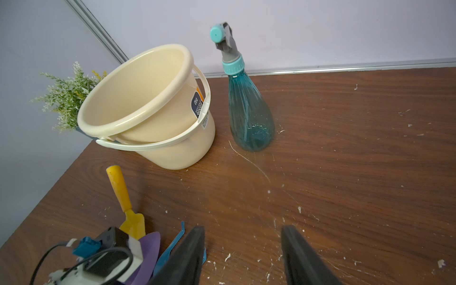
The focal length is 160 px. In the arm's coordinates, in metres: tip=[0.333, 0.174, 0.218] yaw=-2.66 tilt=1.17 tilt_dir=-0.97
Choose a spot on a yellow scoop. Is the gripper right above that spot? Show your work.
Yellow scoop: pixel (132, 226)
Where the gripper would land: (271, 265)
Error right in the picture ≈ -0.280 m
Error up in the picture ≈ 0.065 m
Picture right, in the arm's axes = (cos(yaw), sin(yaw)) = (cos(-2.66), sin(-2.66)) = (-0.886, -0.463)
Picture up, in the arm's axes = (-sin(yaw), cos(yaw)) = (0.463, -0.886)
Move = error right × picture right + error up × picture up = -0.280 × (-0.886, -0.463) + 0.065 × (0.463, -0.886) = (0.278, 0.072) m
New position = tip + move = (0.333, 0.174) + (0.278, 0.072) = (0.611, 0.246) m
Length of the move = √(0.278² + 0.072²) = 0.287 m
Lined up (within 0.02 m)? 0.287 ≥ 0.02, so no
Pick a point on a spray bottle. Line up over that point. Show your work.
Spray bottle: pixel (252, 127)
Where the gripper would land: (271, 265)
Error right in the picture ≈ 0.000 m
Error up in the picture ≈ 0.198 m
Picture right, in the arm's axes = (cos(yaw), sin(yaw)) = (cos(-2.66), sin(-2.66)) = (-0.886, -0.463)
Picture up, in the arm's axes = (-sin(yaw), cos(yaw)) = (0.463, -0.886)
Move = error right × picture right + error up × picture up = 0.000 × (-0.886, -0.463) + 0.198 × (0.463, -0.886) = (0.092, -0.175) m
New position = tip + move = (0.333, 0.174) + (0.092, -0.175) = (0.425, -0.001) m
Length of the move = √(0.092² + (-0.175)²) = 0.198 m
Lined up to begin with (within 0.02 m)? 0.198 ≥ 0.02, so no
